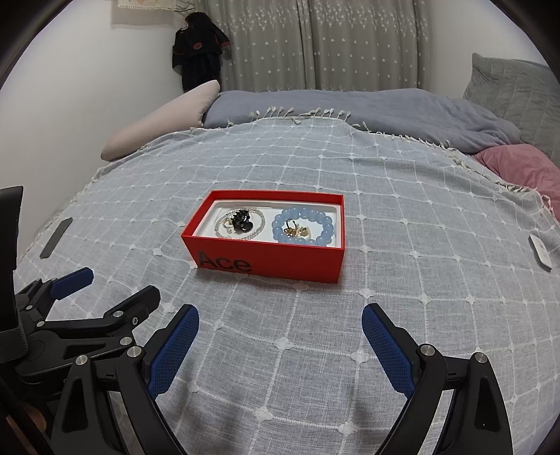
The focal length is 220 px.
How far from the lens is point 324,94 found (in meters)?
0.922

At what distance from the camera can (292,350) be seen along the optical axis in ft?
0.607

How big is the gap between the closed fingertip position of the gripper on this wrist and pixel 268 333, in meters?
0.087

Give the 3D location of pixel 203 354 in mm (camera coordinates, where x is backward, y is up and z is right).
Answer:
(-185, -106, -77)

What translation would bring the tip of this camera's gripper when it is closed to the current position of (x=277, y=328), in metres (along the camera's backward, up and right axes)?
(-0.074, -0.044, -0.005)

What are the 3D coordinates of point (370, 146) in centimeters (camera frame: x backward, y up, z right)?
(-51.6, 27.6, 24.6)

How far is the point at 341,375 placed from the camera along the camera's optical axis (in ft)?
0.533

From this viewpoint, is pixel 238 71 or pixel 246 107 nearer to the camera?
pixel 246 107

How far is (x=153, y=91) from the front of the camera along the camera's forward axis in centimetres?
137.7

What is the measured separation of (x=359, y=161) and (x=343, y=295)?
343 mm

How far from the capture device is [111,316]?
9.0 cm

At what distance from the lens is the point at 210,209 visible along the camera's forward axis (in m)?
0.281

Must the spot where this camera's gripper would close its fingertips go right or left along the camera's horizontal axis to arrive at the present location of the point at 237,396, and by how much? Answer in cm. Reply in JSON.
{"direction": "left", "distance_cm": 4.0}

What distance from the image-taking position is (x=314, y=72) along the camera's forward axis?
1.620 meters

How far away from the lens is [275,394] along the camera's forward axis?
0.509 feet

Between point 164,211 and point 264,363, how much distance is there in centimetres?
33.3

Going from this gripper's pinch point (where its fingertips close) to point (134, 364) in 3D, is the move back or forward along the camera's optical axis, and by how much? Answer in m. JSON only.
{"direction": "back", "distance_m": 0.071}

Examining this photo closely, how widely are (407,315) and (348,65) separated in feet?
7.824

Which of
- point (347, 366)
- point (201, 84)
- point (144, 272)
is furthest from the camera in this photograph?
point (201, 84)

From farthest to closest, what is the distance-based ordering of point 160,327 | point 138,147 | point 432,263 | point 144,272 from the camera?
point 138,147 > point 144,272 > point 432,263 > point 160,327

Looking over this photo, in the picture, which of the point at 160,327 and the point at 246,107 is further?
the point at 246,107

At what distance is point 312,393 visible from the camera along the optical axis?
0.153 m

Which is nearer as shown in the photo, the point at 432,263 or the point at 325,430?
the point at 325,430

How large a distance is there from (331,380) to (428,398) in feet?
0.450

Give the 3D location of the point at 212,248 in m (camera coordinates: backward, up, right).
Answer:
(-0.232, -0.002, -0.076)

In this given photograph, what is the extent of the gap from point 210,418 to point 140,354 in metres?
0.130

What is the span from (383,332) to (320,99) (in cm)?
102.8
